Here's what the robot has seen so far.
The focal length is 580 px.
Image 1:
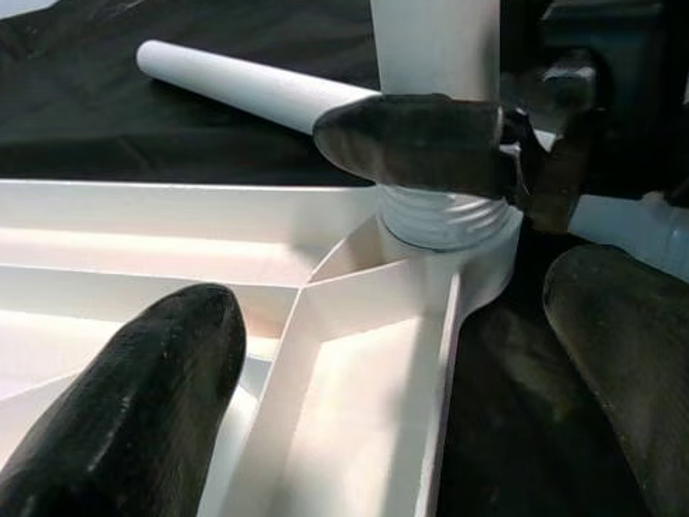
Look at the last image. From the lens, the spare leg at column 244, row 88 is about 12 inches away.
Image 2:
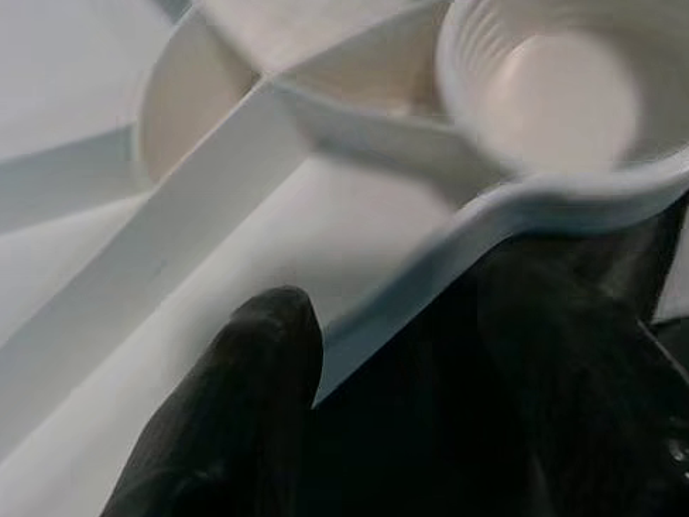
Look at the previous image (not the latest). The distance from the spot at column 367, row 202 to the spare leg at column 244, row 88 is 6 inches.
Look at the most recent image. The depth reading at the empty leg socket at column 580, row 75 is 5 inches.
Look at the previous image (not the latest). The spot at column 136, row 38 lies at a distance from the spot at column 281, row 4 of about 4 inches.
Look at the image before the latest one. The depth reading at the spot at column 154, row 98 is 14 inches.
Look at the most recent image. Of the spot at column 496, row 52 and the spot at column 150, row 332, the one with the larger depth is the spot at column 150, row 332.
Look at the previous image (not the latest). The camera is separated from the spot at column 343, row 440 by 7 inches.
